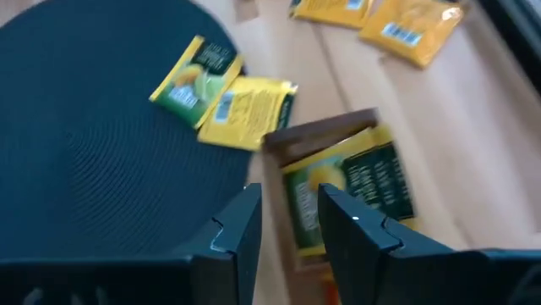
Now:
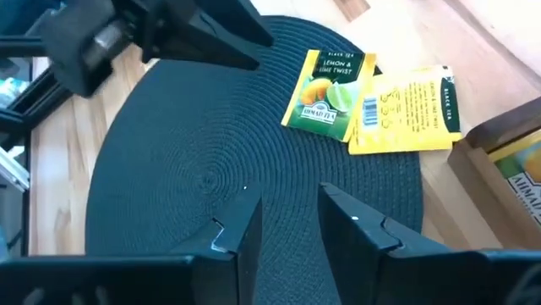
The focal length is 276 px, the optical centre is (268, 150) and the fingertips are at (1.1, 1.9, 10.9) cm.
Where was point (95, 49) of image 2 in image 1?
out of view
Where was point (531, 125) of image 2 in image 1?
[320, 145]
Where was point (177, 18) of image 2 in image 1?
out of view
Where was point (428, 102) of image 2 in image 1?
[269, 110]
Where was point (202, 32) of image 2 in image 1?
out of view
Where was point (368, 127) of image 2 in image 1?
[218, 120]
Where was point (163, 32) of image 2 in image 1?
out of view
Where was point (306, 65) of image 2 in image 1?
[188, 49]
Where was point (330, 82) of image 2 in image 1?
[202, 71]
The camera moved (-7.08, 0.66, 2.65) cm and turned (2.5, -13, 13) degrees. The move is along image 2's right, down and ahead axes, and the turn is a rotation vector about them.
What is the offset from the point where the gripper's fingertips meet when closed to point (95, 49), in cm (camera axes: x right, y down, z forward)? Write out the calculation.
Match in image 1: out of view, so can't triangulate
Depth ≈ 13.7 cm
Right of the camera = (x − centre x) × depth ÷ focal length = (95 − 268) × 13.7 ÷ 276 = -8.6 cm
Down from the camera = (y − centre y) × depth ÷ focal length = (49 − 150) × 13.7 ÷ 276 = -5.0 cm
From the fingertips = (right, down, depth) − fingertips = (-8.6, -5.0, 13.7) − (1.1, 1.9, 10.9) = (-9.7, -6.9, 2.8) cm
Between the fingers? no
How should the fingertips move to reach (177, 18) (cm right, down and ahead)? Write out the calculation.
Match in image 1: out of view, so can't triangulate
Depth ≈ 16.4 cm
Right of the camera ≈ -5.5 cm
Down from the camera ≈ -8.0 cm
From the fingertips = (right, down, depth) − fingertips = (-5.5, -8.0, 16.4) − (1.1, 1.9, 10.9) = (-6.6, -9.9, 5.5) cm
Between the fingers? no
